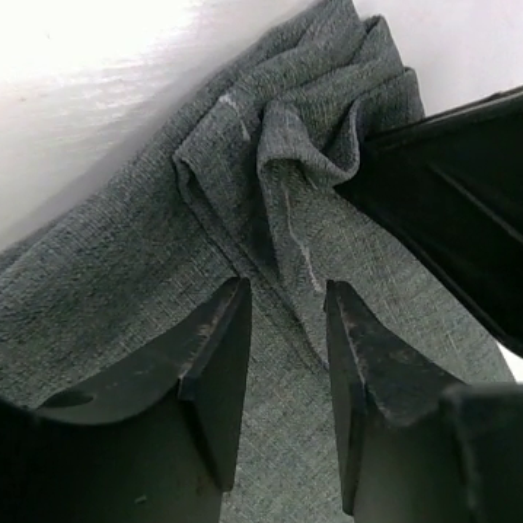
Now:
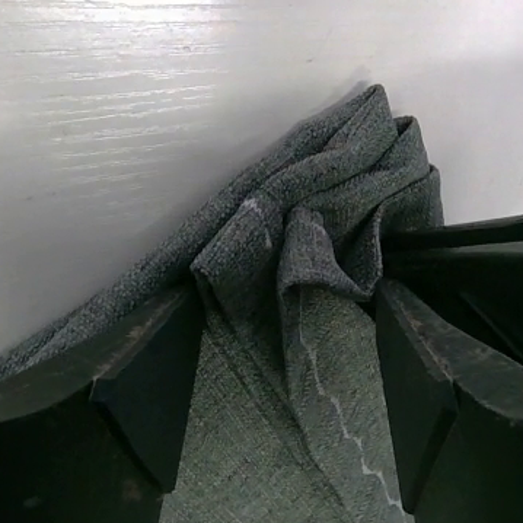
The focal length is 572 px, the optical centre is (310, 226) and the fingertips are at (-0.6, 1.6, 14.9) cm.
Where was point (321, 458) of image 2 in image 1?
[328, 357]
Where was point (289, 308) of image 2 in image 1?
[268, 186]
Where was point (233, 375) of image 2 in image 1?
[232, 272]
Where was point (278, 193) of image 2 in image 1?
[251, 88]
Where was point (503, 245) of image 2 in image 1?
[465, 110]
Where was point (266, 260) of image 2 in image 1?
[245, 152]
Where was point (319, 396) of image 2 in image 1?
[316, 292]
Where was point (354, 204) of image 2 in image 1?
[328, 97]
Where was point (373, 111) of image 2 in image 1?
[337, 9]
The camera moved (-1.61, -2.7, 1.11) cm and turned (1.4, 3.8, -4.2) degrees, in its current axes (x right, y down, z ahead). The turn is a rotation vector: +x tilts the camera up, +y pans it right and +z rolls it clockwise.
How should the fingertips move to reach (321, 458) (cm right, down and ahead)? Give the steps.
In image 1: (328, 357)
Lens distortion: small
Corrected for the turn = (328, 357) rotated by (-1.4, -3.8, 4.2) degrees = (280, 371)
Parallax in y = 371 - 458 = -87 px
Pixels from centre = 371 - 226 = 145 px
Depth = (focal length * move down - pixels from centre * move ahead) / parallax = (572 * (-2.7) - 145 * 1.11) / (-87) = (-1544.4 - 160.95) / (-87) = -1705.35 / (-87) = 19.6 cm
Right of the camera = (x - centre x) * depth / focal length = (321 - 310) * 19.6 / 572 = 0.4 cm
Down from the camera = (y - centre y) * depth / focal length = (458 - 226) * 19.6 / 572 = 7.9 cm
Offset = (right, down, depth) - fingertips = (0.4, 7.9, 19.6) - (-0.6, 1.6, 14.9) = (1.0, 6.3, 4.7) cm
Is that point where the fingertips would close? no
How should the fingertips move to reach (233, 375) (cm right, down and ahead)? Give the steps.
In image 1: (232, 272)
Lens distortion: small
Corrected for the turn = (232, 272) rotated by (-1.4, -3.8, 4.2) degrees = (189, 279)
Parallax in y = 279 - 375 = -96 px
Pixels from centre = 279 - 226 = 53 px
Depth = (focal length * move down - pixels from centre * move ahead) / parallax = (572 * (-2.7) - 53 * 1.11) / (-96) = (-1544.4 - 58.83) / (-96) = -1603.23 / (-96) = 16.7 cm
Right of the camera = (x - centre x) * depth / focal length = (233 - 310) * 16.7 / 572 = -2.2 cm
Down from the camera = (y - centre y) * depth / focal length = (375 - 226) * 16.7 / 572 = 4.4 cm
Offset = (right, down, depth) - fingertips = (-2.2, 4.4, 16.7) - (-0.6, 1.6, 14.9) = (-1.6, 2.8, 1.8) cm
Is that point where the fingertips would close? no
